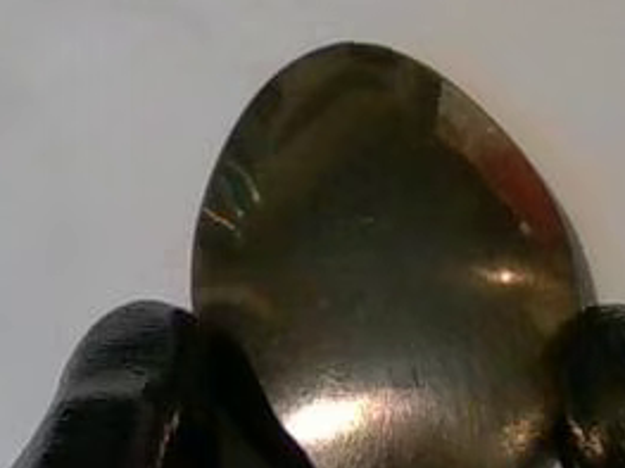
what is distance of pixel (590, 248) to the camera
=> 0.107m
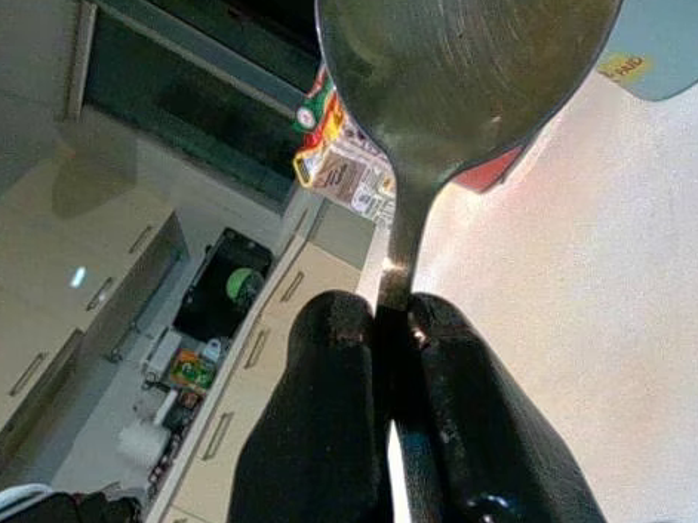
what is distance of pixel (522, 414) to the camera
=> 0.069m
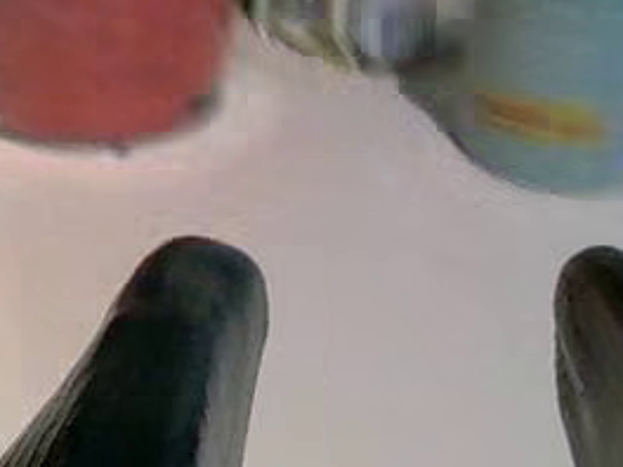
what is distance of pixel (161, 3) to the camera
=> 0.332m
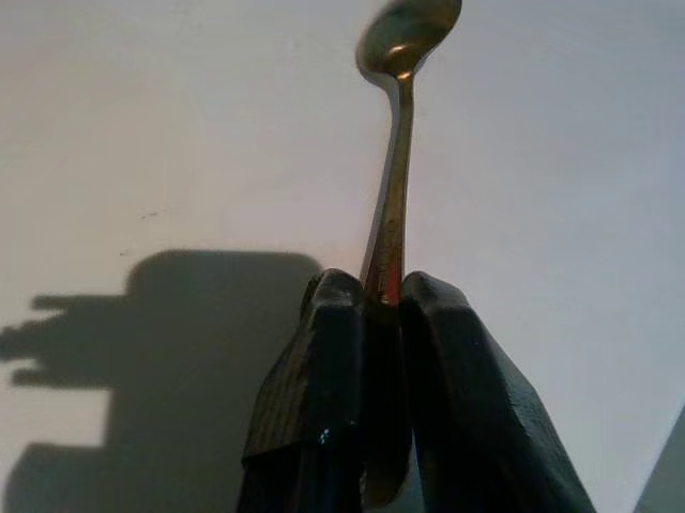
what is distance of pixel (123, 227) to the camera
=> 0.130m
